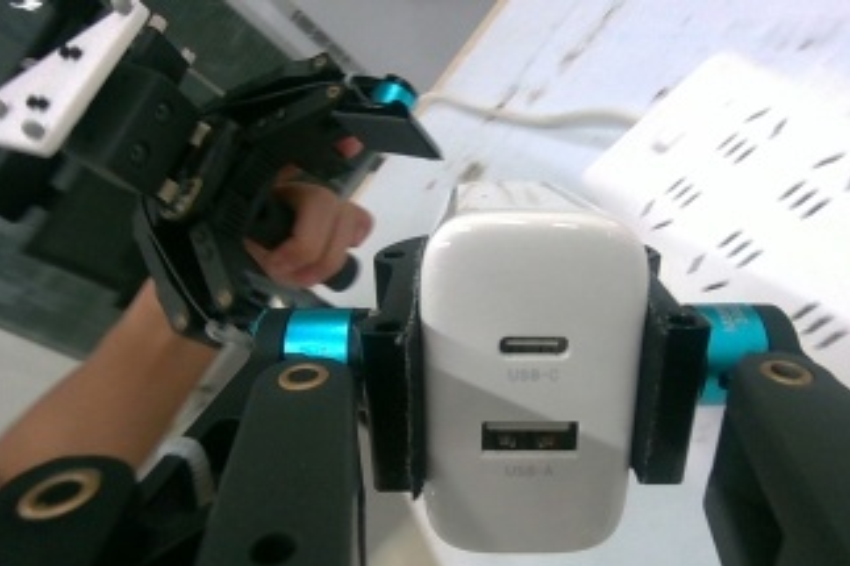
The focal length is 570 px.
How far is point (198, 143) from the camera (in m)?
0.239
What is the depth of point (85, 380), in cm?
35.6
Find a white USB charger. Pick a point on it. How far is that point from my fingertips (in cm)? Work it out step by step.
Where the fingertips would meet: pixel (510, 348), depth ≈ 11.2 cm
White USB charger: pixel (535, 383), depth ≈ 9.1 cm
Forward = object depth − fingertip depth = 9.1 − 11.2 = -2.1 cm
Right of the fingertips ≈ 0.2 cm
Down from the fingertips ≈ 0.4 cm
Total distance = √(forward² + right² + down²) = √((-2.1)² + 0.2² + 0.4²) = 2.1 cm
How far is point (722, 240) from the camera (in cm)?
20.7
